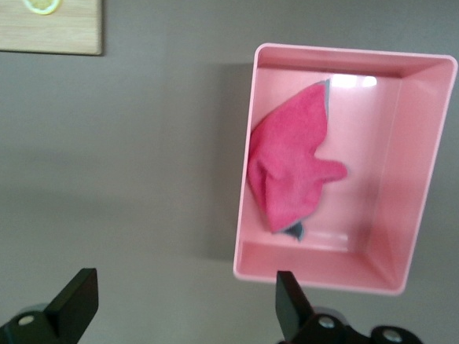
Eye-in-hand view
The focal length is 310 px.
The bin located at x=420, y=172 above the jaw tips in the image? Yes.
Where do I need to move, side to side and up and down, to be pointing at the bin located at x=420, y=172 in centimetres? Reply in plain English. Approximately 29.5 cm to the right and 2.4 cm up.
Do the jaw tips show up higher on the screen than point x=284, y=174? No.
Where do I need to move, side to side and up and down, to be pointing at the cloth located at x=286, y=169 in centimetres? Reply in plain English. Approximately 13.2 cm to the right and 1.9 cm up.
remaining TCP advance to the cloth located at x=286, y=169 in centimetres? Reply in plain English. The cloth located at x=286, y=169 is 30.7 cm ahead.
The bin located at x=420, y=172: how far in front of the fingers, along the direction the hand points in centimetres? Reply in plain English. Something like 24.0 cm.
